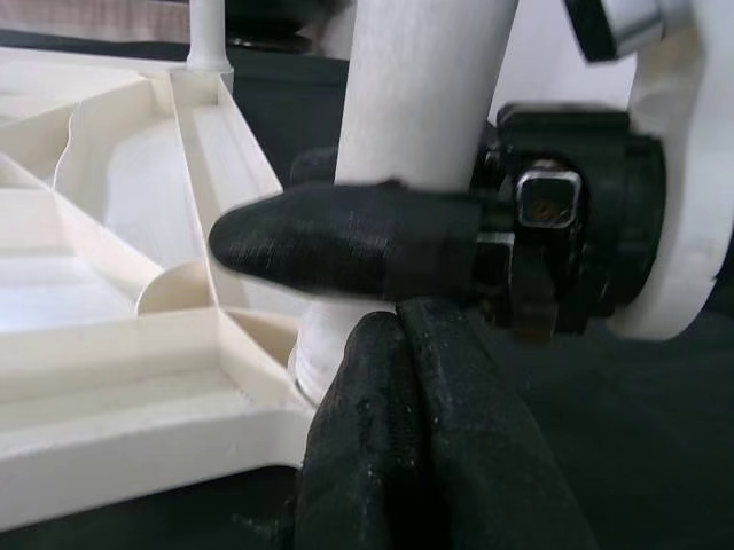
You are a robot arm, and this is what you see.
Query: quick check: point (678, 94) or point (172, 94) closer to cam?
[A] point (678, 94)
[B] point (172, 94)
Result: [A] point (678, 94)
Query: Estimate, in the real 3D scene, the distance from point (154, 205) to point (306, 28).
[A] 2501 mm
[B] 918 mm
[C] 1516 mm
[D] 556 mm
Result: [B] 918 mm
Query: Which of point (471, 61) and point (154, 205) is at the front, depth-wise?
[A] point (471, 61)
[B] point (154, 205)
Result: [A] point (471, 61)
Query: depth of point (26, 269)
[A] 225 mm
[B] 464 mm
Result: [A] 225 mm
